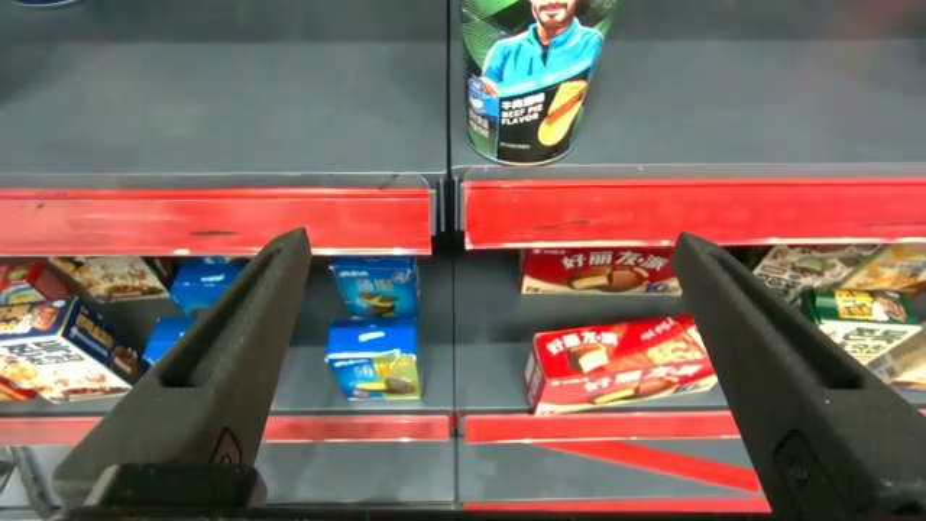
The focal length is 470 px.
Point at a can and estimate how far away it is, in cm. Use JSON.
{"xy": [531, 38], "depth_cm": 22.7}
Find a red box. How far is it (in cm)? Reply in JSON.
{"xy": [599, 366], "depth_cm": 54.6}
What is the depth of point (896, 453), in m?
0.067
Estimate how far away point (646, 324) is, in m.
0.572
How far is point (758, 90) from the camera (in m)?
0.323
